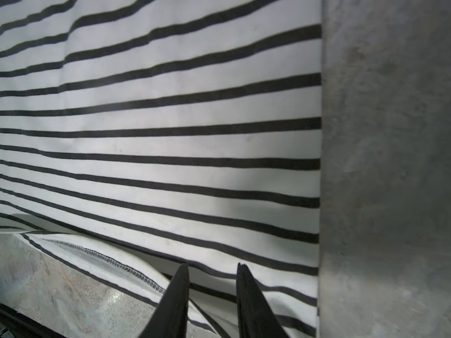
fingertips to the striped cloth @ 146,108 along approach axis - 7 cm
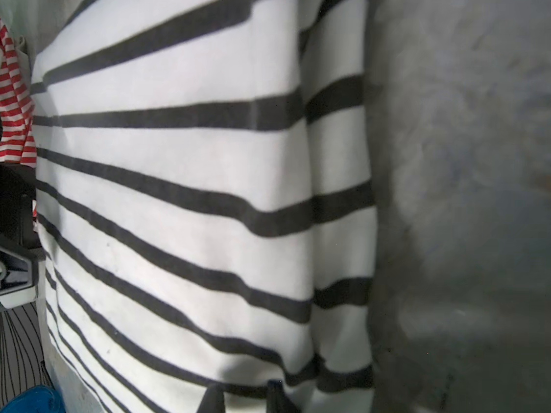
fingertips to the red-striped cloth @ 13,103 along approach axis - 25 cm
